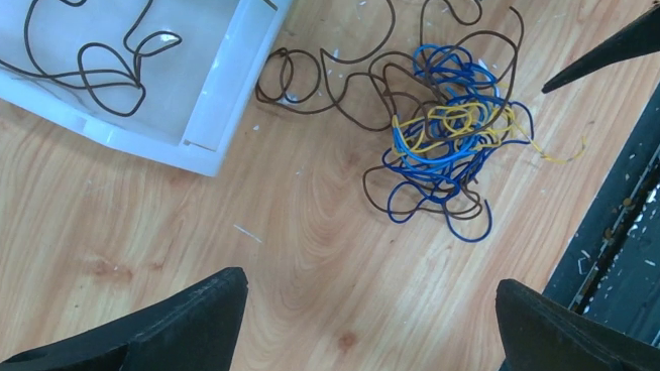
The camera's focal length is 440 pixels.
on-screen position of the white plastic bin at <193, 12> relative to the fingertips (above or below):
Above
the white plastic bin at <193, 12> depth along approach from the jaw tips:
194 millimeters
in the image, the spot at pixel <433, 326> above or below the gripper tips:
Below
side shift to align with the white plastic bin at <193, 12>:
Left by 115 millimeters
